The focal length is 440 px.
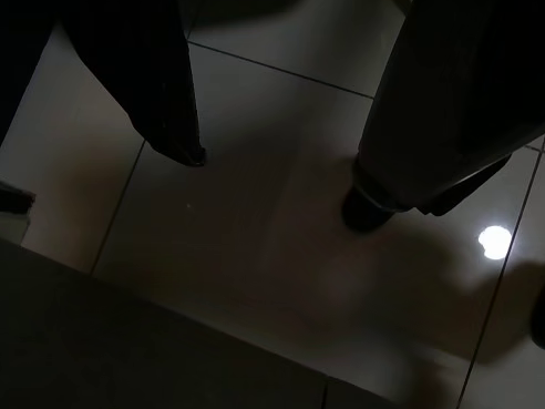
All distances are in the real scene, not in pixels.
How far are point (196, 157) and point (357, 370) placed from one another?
523mm

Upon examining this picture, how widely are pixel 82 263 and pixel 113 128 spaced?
211mm

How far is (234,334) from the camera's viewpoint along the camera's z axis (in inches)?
23.97

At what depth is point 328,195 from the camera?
61.6 centimetres

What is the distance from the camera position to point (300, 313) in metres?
0.603

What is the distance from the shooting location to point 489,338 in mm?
561

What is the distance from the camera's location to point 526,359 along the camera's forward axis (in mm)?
552

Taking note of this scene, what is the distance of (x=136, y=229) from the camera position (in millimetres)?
665

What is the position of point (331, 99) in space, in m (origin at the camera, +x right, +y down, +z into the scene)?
(0.086, -0.151, 0.635)

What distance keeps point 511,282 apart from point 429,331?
0.128 m

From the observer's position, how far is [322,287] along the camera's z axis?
1.976 feet

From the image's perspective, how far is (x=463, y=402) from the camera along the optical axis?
55.6cm

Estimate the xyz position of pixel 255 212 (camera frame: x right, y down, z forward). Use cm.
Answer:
(-2.4, 1.2, 63.3)

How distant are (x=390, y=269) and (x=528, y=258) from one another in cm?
18.3

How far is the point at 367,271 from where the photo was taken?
1.951ft

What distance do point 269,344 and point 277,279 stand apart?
0.291 ft

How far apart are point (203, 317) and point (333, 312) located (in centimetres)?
18.4

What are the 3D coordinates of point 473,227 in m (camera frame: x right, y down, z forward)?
(0.271, 0.032, 0.580)
